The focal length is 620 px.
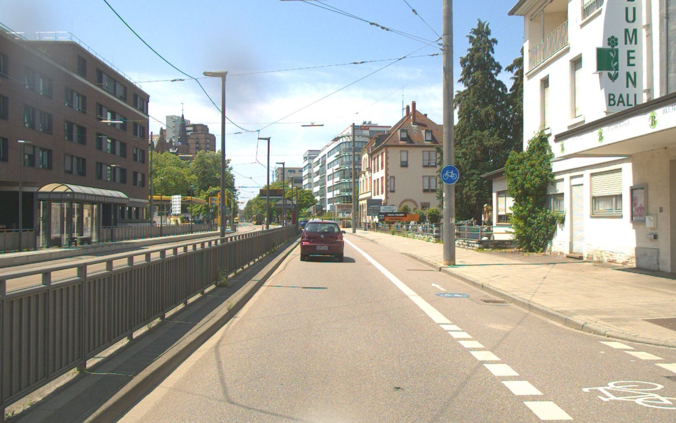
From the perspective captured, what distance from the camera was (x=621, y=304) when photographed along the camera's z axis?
10.8 m

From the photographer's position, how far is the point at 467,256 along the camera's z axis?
24.9m

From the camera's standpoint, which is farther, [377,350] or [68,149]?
[68,149]

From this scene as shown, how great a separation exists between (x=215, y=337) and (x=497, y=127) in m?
41.3

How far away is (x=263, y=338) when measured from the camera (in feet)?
26.0

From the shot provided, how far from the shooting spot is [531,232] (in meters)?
24.8

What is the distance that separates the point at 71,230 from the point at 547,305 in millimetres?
28710

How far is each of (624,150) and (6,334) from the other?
15.5 meters

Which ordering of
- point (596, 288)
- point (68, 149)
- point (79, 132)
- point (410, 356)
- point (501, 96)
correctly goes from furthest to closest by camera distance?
1. point (79, 132)
2. point (68, 149)
3. point (501, 96)
4. point (596, 288)
5. point (410, 356)

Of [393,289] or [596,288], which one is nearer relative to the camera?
[596,288]

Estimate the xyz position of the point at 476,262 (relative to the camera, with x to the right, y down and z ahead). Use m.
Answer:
(4.88, 1.72, 21.65)

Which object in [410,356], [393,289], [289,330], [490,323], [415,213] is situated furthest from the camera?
[415,213]

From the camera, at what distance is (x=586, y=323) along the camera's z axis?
9165 millimetres

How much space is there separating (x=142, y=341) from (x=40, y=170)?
49550 mm

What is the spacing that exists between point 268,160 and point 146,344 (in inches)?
784

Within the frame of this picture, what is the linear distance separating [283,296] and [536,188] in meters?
15.1

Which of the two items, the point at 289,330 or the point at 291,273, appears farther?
the point at 291,273

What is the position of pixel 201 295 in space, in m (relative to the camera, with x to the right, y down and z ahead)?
(-2.48, 1.45, 11.20)

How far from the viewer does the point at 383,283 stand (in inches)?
615

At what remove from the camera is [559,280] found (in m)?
14.9

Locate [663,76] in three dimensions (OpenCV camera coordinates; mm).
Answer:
(8488, -3339, 15917)

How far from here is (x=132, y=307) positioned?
6971 mm

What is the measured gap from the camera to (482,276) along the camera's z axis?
16.5 meters
